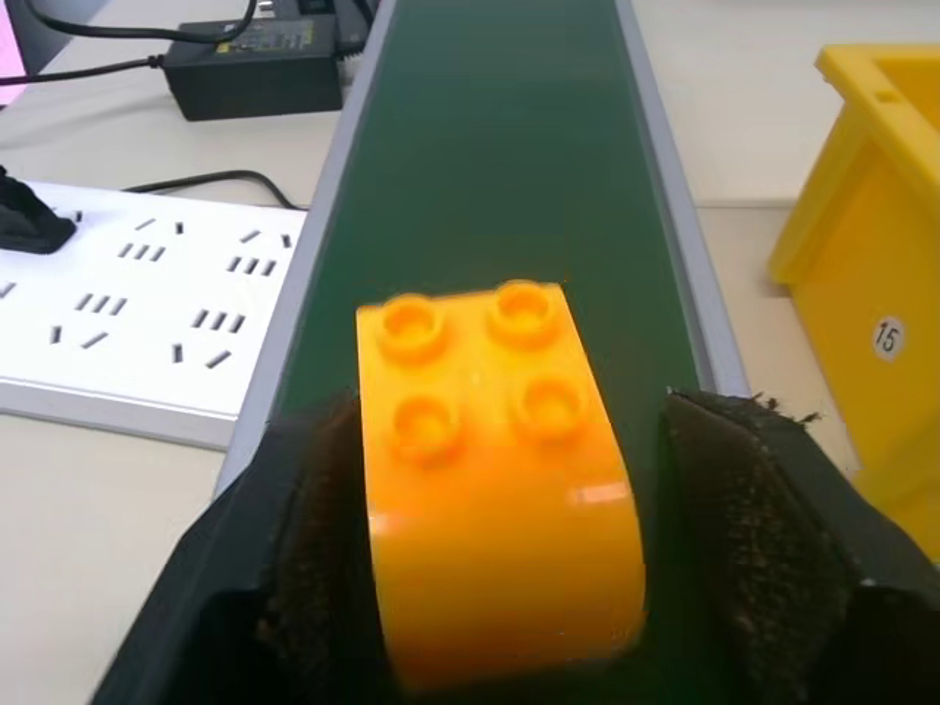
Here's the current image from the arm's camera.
1. Check the length of the block. (Unit: cm) Number only.
5
2. Find the true width of the block. (Unit: cm) Number only.
3
3. At what distance from the camera does the block appear in cm? Number only.
7
